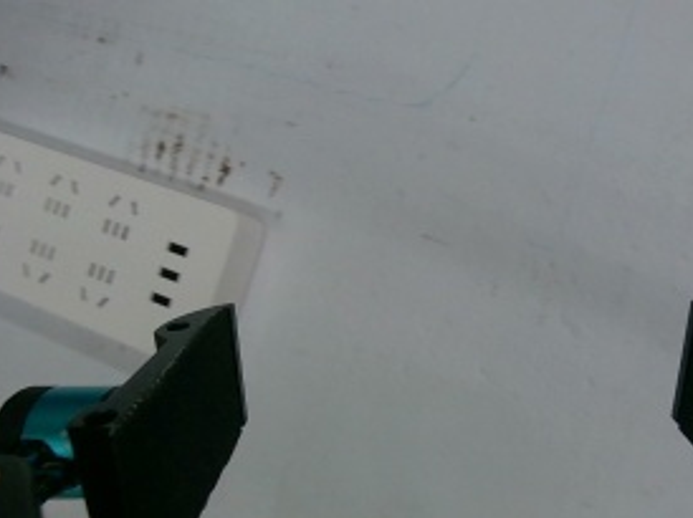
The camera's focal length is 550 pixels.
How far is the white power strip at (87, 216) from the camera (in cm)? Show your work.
Physical size ≈ 9.0 cm
Edges: (55, 314), (106, 161)
Apparent size = √((106 − 55)² + (314 − 161)²) = 161 px
Depth = focal length × physical size / apparent size = 550 × 9.0 / 161 = 30.7 cm
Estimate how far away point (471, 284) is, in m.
0.280
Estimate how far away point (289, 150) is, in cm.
30.8
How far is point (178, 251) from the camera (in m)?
0.286
